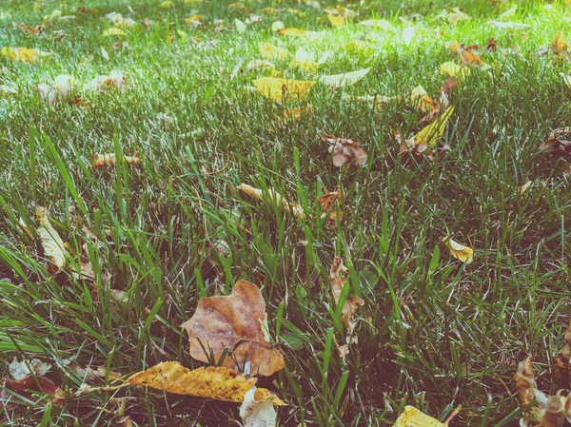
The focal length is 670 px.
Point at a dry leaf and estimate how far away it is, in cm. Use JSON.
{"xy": [235, 331], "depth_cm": 49.4}
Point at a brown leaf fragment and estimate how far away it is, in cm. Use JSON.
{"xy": [201, 382], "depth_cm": 45.2}
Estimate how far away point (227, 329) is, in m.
0.493
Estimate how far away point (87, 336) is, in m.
0.507
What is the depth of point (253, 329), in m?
0.492
